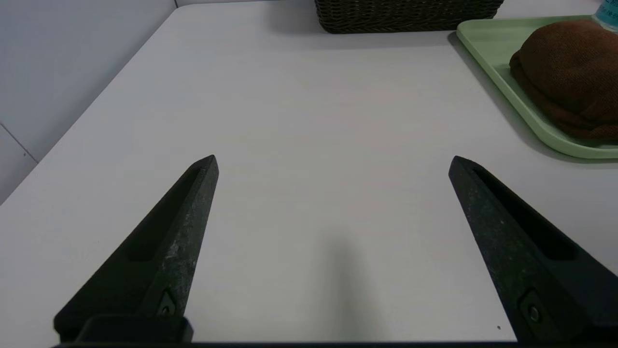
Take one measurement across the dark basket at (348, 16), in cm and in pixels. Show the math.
Physical span ≈ 23.2 cm
Edge pixels: (318, 16), (492, 16)
Apparent span = 492 − 318 = 174 px
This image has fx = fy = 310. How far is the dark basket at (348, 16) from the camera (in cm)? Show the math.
Depth = focal length × physical span ÷ apparent span = 310 × 23.2 ÷ 174 = 41.3 cm
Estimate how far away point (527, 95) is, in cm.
30.6
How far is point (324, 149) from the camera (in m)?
0.269
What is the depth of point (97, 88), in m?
0.363
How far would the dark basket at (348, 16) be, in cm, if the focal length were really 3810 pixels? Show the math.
Depth = focal length × physical span ÷ apparent span = 3810 × 23.2 ÷ 174 = 508.0 cm
